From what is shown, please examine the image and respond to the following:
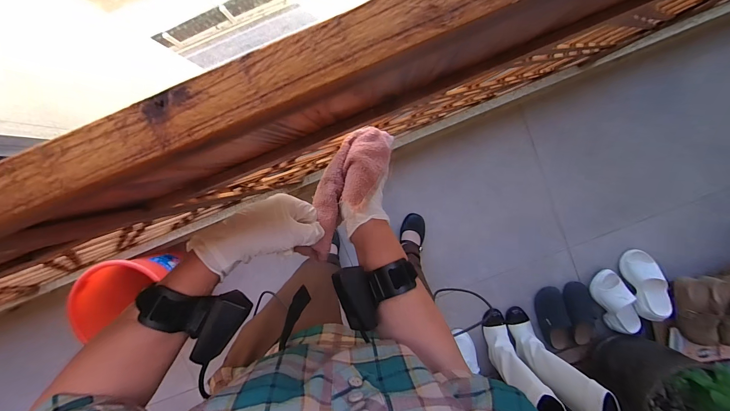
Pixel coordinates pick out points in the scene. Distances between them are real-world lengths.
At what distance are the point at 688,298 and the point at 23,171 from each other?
1.636 m

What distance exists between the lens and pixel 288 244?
32.8 cm

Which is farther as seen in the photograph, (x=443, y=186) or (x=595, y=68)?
(x=443, y=186)

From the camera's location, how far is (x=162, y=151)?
0.140 m

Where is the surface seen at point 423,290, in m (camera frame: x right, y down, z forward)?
(0.067, 0.099, 0.364)

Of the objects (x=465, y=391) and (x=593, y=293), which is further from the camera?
(x=593, y=293)

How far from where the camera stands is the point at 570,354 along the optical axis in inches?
47.56

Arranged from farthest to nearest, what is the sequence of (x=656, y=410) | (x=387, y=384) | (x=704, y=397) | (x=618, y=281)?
(x=618, y=281) → (x=656, y=410) → (x=704, y=397) → (x=387, y=384)

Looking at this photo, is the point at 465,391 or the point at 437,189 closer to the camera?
the point at 465,391

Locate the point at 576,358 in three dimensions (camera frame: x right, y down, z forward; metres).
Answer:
(0.816, 0.592, 1.217)

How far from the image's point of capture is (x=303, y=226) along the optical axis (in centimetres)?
34.6

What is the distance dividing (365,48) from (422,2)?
0.029 metres

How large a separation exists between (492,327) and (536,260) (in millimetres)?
323

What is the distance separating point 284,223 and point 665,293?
1386mm

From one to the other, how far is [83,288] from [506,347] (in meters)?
1.396

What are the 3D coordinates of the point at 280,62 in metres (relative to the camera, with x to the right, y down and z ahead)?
(-0.036, -0.061, 0.135)

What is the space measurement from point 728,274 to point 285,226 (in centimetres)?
158.8

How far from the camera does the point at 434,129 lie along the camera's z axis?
1046mm

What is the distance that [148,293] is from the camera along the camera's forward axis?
11.35 inches

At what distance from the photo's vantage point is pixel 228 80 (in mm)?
136

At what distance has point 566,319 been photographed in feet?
3.932

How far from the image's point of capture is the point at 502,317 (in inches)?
48.61

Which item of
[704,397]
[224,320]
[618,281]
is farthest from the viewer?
[618,281]
